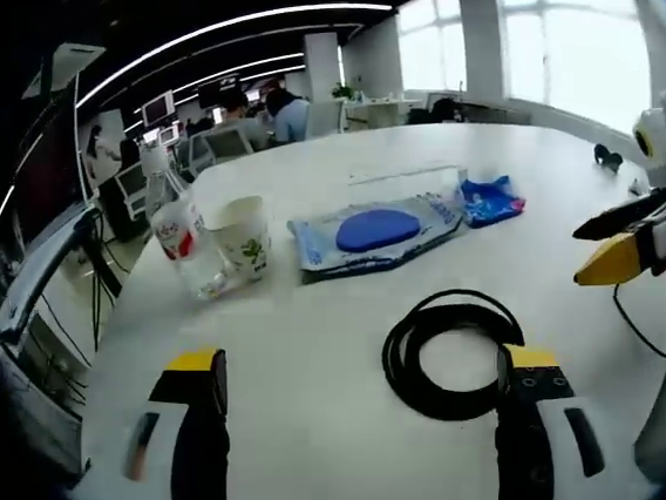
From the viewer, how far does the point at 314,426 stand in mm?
142

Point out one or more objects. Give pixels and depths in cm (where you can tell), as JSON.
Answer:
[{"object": "paper cup", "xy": [239, 236], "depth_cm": 24.1}, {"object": "coiled black cable", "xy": [449, 350]}, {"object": "blue packet", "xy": [491, 200], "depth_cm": 32.6}, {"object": "blue disc", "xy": [379, 232], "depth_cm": 29.9}, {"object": "plastic bottle", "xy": [181, 232], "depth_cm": 21.4}, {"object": "white table", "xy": [306, 345], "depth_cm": 20.3}]

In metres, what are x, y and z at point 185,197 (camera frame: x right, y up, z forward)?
(-0.149, 0.051, 0.216)

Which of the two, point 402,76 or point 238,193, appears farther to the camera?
point 402,76

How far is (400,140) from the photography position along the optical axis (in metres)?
0.758

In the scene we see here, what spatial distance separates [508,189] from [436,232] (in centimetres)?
18.8

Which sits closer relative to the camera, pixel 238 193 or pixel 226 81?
pixel 238 193

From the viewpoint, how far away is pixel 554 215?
0.957 ft

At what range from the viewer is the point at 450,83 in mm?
2709

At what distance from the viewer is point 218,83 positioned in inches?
95.09

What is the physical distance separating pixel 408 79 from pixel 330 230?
181.08 inches

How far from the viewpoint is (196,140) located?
6.697 ft

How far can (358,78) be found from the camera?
509.0 cm

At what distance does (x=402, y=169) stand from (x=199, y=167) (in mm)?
2380

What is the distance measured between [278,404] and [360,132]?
1007 millimetres

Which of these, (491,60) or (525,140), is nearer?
(525,140)

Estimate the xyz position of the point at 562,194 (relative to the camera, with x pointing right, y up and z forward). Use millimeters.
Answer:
(475, 117, 344)

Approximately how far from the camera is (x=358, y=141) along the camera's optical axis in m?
0.801
